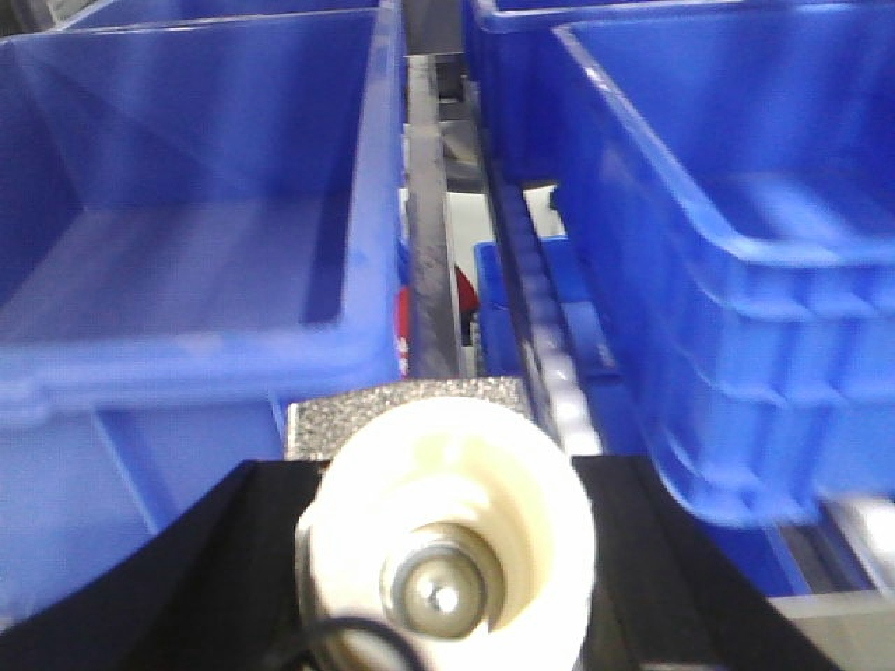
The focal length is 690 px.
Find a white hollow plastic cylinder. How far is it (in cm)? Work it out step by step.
Location: (464, 464)
Edge pixels: (309, 534), (593, 534)
Apparent size = 593 - 309 = 284 px
Real size: about 3.6 cm
Distance = focal length * real size / apparent size = 690 * 3.6 / 284 = 8.7 cm
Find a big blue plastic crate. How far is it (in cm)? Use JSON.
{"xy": [200, 178], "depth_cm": 69.9}
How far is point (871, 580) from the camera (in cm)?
34.8
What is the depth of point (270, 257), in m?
0.628
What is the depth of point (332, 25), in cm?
61.5
